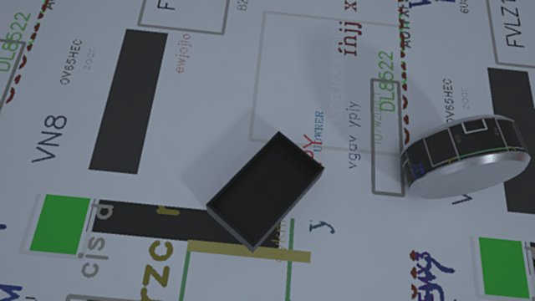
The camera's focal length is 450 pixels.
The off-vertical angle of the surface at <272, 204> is 90 deg.
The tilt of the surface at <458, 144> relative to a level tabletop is 30 deg.
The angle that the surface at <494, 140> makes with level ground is 1 deg.
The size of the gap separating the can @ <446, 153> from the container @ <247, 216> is 59mm.
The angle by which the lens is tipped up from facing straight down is 24 deg.
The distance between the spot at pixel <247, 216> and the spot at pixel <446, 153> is 154mm.
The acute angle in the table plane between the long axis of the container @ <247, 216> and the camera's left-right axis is 49 deg.
